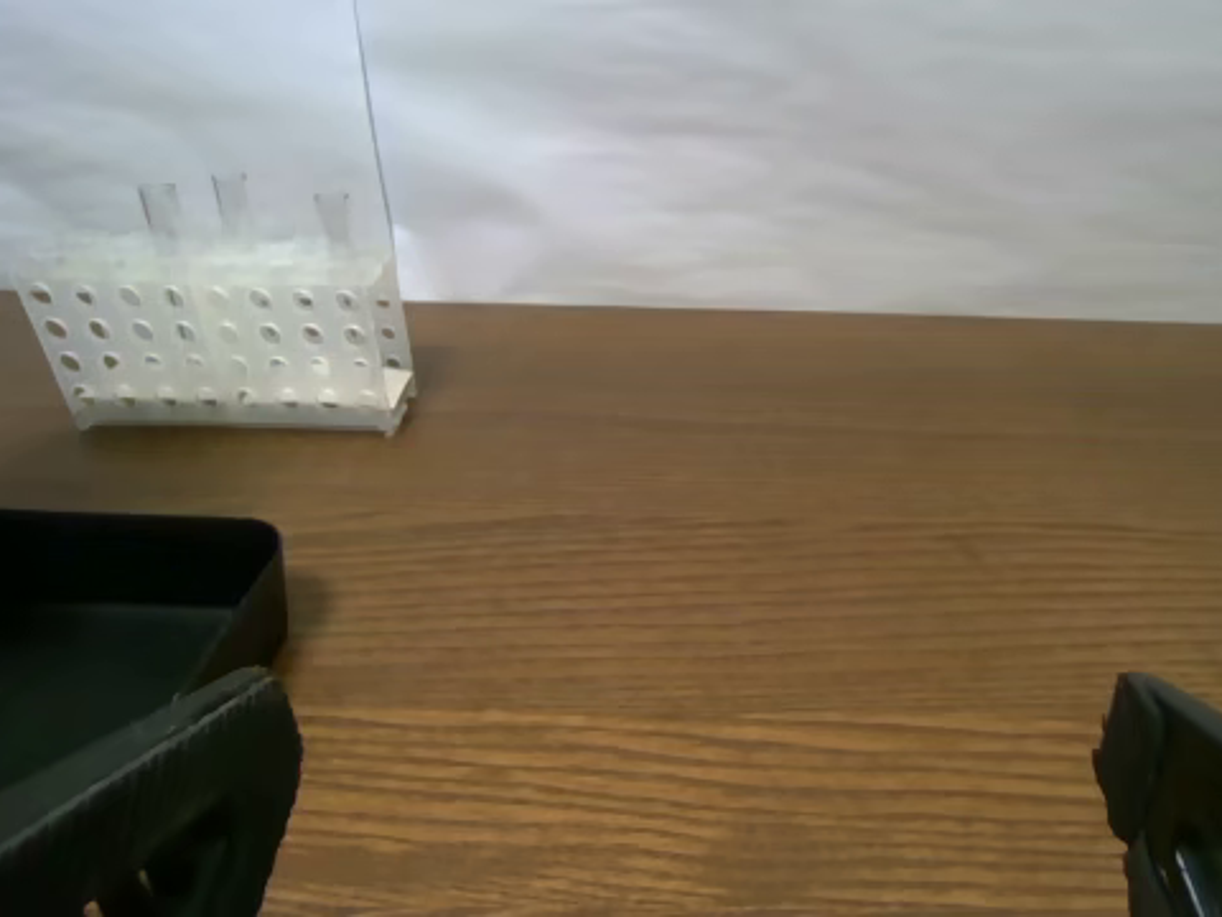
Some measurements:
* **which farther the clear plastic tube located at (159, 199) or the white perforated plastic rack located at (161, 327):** the clear plastic tube
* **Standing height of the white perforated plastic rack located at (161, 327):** 9.1 cm
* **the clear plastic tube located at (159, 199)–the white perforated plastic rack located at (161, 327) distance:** 20.0 cm
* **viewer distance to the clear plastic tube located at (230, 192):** 57.3 cm
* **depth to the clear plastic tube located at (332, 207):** 58.0 cm
